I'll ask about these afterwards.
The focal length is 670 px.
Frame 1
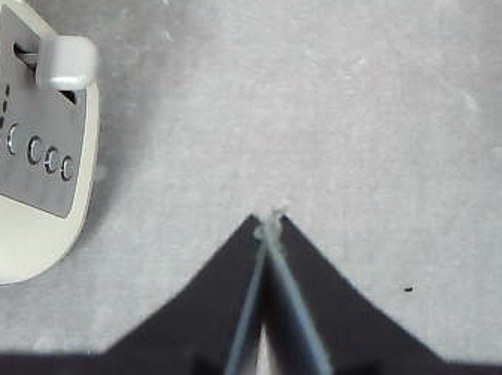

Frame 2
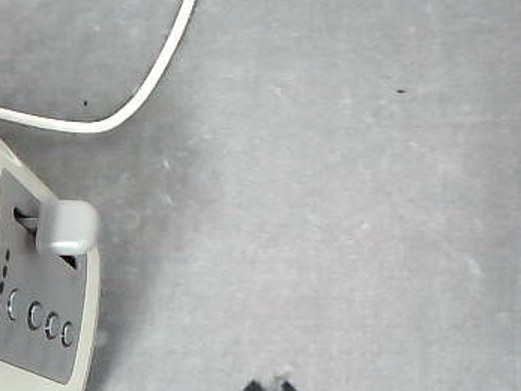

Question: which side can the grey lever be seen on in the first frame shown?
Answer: left

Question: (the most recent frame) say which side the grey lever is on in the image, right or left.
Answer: left

